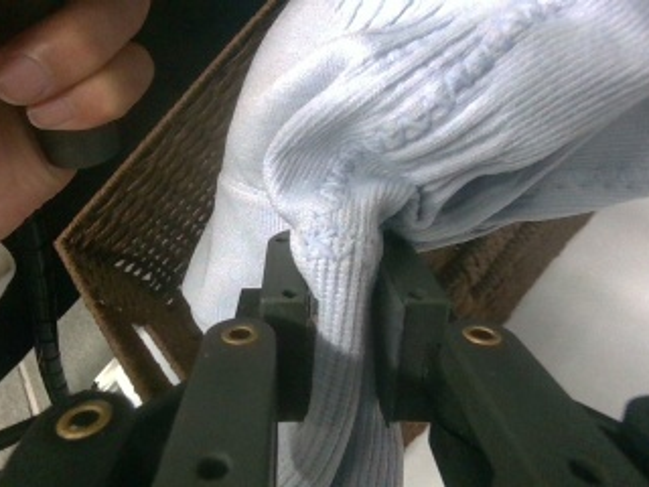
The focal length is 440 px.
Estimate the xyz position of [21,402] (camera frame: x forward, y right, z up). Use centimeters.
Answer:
(126.2, -91.9, -48.3)

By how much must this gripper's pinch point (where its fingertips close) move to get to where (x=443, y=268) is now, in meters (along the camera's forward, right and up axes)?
(0.081, 0.050, -0.004)

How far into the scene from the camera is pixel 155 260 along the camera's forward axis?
389mm

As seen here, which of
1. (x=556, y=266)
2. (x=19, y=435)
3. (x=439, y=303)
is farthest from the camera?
(x=19, y=435)

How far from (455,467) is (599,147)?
3.13 inches

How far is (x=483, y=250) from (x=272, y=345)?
153 mm

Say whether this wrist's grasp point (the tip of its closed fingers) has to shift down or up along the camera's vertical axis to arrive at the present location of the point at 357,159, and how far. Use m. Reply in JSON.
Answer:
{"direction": "up", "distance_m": 0.023}

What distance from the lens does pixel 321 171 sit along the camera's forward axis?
0.293 ft

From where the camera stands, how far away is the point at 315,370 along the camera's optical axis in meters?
0.081

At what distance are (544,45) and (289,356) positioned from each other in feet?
0.239

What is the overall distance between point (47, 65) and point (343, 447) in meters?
0.112

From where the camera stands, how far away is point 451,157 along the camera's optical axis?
88 mm

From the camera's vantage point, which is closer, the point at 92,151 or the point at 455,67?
the point at 455,67

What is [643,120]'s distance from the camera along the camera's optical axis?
0.102 meters

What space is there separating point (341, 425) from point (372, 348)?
0.015m

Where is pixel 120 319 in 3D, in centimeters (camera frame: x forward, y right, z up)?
(28.4, -13.6, -5.1)

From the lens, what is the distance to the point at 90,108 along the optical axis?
116mm

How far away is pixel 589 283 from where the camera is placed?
0.914 ft

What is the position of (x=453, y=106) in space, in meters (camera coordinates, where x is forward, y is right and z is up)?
(0.083, 0.024, 0.025)

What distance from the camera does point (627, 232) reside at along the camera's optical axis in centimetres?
28.3

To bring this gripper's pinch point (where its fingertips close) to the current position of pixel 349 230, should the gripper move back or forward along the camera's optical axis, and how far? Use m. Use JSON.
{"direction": "back", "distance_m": 0.027}

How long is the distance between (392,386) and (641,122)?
8.1 cm

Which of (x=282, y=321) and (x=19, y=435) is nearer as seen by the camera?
(x=282, y=321)

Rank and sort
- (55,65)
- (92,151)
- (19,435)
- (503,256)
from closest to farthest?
(55,65) → (92,151) → (503,256) → (19,435)

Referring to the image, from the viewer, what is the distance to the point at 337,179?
89mm

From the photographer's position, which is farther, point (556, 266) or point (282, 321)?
point (556, 266)

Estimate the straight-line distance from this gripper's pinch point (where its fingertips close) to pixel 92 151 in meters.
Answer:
0.082
